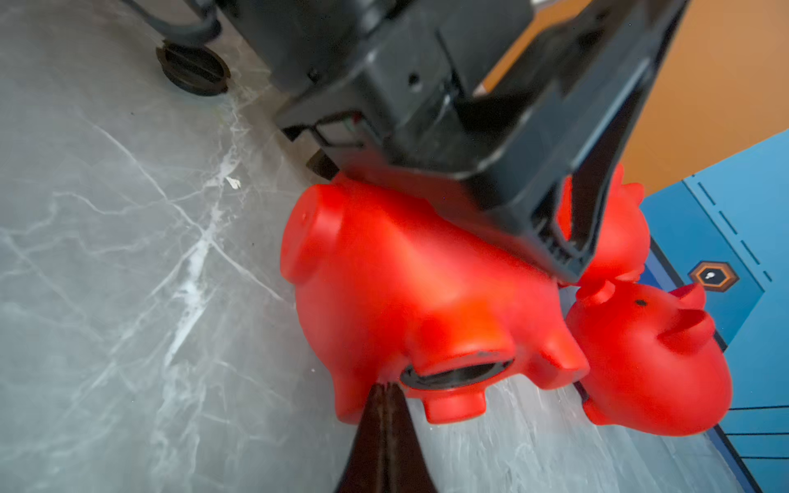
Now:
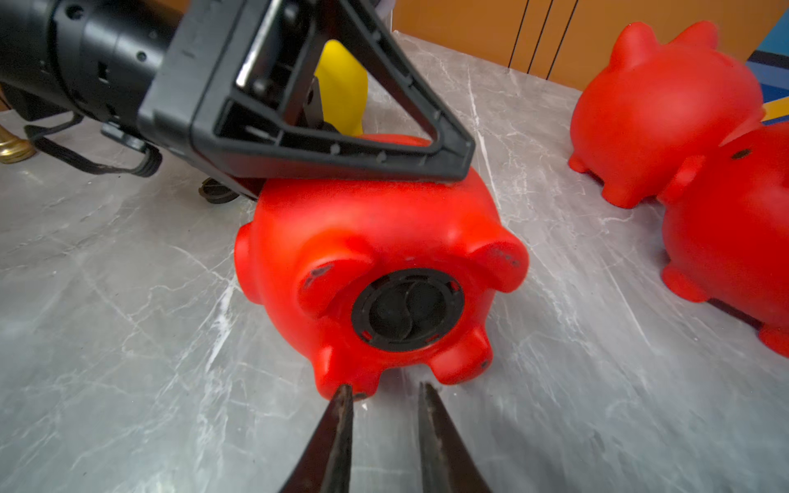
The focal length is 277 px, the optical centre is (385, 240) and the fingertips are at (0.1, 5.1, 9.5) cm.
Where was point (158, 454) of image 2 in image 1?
[83, 488]
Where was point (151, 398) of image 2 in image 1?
[64, 398]
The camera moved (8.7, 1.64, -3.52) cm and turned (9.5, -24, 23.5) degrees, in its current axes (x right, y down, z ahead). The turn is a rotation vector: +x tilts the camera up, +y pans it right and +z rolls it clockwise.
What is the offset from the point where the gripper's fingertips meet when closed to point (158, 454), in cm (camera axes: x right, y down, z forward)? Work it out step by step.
In image 1: (83, 488)
Lens distortion: small
With the camera's turn undone = (83, 488) rotated by (-9.5, 24, -23.5) degrees = (342, 583)
Shift in x = 342 - 158 = 184 px
Pixels from centre = 342 - 385 = -43 px
Depth = (focal length * move right - pixels from centre * move ahead) / shift = (277 * 8.7 - (-43) * (-3.52)) / 184 = (2409.9 - 151.36) / 184 = 2258.54 / 184 = 12.3 cm
Right of the camera: about -10.1 cm
Down from the camera: about 8.9 cm
Offset = (right, down, depth) - fingertips = (-10.1, 8.9, 12.3) - (0.1, 5.1, 9.5) = (-10.2, 3.8, 2.8) cm
Between the fingers? no
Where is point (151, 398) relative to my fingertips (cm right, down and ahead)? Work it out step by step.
In image 1: (64, 398)
Lens distortion: small
With the camera's turn undone = (64, 398) rotated by (-9.5, 24, -23.5) degrees = (306, 492)
Shift in x = 306 - 151 = 155 px
Pixels from centre = 306 - 385 = -79 px
Depth = (focal length * move right - pixels from centre * move ahead) / shift = (277 * 8.7 - (-79) * (-3.52)) / 155 = (2409.9 - 278.08) / 155 = 2131.82 / 155 = 13.8 cm
Right of the camera: about -11.7 cm
Down from the camera: about 7.4 cm
Offset = (right, down, depth) - fingertips = (-11.7, 7.4, 13.8) - (0.1, 5.1, 9.5) = (-11.8, 2.3, 4.3) cm
Between the fingers? no
